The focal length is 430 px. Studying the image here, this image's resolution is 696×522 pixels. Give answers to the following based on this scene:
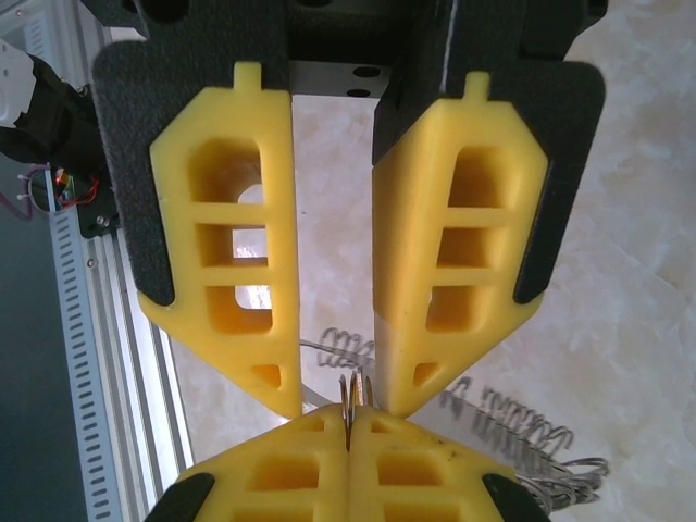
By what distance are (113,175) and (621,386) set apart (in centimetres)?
38.2

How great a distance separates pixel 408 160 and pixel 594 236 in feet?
1.122

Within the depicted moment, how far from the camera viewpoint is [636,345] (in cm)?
33.4

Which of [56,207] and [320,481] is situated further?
[56,207]

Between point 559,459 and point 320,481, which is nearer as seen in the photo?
point 320,481

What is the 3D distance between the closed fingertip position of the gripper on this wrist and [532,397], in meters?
0.302

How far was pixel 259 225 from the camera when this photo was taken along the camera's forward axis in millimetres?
69

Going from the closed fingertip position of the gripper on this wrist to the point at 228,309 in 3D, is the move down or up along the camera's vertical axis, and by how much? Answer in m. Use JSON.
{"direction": "up", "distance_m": 0.027}

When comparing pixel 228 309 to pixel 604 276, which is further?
pixel 604 276

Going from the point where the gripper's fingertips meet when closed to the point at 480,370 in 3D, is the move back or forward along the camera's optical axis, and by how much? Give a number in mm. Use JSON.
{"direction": "forward", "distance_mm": 267}

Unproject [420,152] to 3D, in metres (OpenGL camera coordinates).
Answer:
(0.012, 0.018, -0.068)

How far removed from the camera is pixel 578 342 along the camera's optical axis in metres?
0.345

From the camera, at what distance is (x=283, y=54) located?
5.8 cm

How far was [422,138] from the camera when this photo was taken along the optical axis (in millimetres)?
67

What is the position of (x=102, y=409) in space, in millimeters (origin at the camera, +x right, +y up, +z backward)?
(-258, -151, -445)

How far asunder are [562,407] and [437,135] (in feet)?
1.128

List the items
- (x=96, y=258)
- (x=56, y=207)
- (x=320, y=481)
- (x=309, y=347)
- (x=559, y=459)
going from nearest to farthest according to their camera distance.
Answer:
(x=320, y=481) → (x=559, y=459) → (x=309, y=347) → (x=96, y=258) → (x=56, y=207)

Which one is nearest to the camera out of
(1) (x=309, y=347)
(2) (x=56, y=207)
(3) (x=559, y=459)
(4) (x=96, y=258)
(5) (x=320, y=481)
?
(5) (x=320, y=481)

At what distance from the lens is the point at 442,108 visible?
2.46 inches

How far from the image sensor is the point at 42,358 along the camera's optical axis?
47.6cm

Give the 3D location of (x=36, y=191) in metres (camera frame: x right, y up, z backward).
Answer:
(-0.389, 0.092, -0.528)

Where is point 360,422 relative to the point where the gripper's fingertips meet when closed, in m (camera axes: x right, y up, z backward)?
(0.002, 0.006, 0.013)

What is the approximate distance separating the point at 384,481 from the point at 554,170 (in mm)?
57

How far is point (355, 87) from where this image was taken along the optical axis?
11.1cm

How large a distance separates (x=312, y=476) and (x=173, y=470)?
41.2cm

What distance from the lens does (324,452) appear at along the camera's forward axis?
0.229 feet

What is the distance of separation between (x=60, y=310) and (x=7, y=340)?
0.080m
